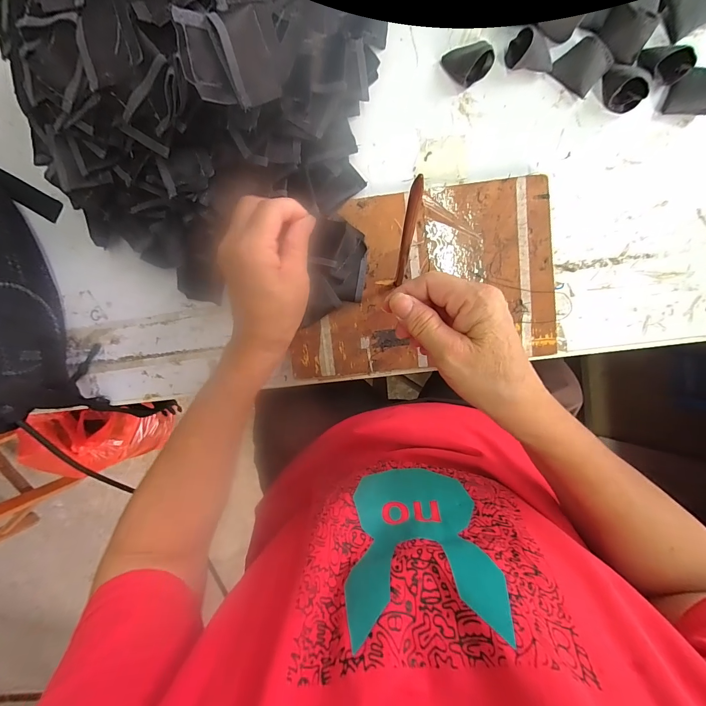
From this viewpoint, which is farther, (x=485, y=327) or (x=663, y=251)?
(x=663, y=251)

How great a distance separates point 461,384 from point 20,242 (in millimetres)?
502

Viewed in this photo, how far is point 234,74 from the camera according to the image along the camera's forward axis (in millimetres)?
243

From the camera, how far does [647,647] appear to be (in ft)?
0.530

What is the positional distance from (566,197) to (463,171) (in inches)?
4.11

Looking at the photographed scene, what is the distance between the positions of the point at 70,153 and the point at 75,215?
0.112 m

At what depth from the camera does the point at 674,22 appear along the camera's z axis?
1.026 ft

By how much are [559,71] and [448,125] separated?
0.357 feet

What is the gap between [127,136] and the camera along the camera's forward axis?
28.1cm

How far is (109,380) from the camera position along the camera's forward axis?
0.392 meters

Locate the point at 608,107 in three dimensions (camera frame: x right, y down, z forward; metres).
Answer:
(0.247, -0.238, 0.331)

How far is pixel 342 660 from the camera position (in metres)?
0.164

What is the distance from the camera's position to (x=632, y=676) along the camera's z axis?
15.0 cm

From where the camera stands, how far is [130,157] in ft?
0.951

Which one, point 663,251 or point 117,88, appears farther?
point 663,251

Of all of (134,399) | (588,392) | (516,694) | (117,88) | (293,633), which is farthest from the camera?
(588,392)

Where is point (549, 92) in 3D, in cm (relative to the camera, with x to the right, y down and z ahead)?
(19.2, -25.6, 33.5)

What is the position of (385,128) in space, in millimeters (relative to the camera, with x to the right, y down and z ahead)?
(33, -230, 350)

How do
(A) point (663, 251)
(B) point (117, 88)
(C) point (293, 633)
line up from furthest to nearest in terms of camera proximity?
(A) point (663, 251) > (B) point (117, 88) > (C) point (293, 633)

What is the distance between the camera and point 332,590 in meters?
0.200

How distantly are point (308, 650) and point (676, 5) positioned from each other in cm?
57.2

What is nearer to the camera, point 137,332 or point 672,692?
point 672,692

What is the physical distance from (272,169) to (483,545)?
0.357 meters
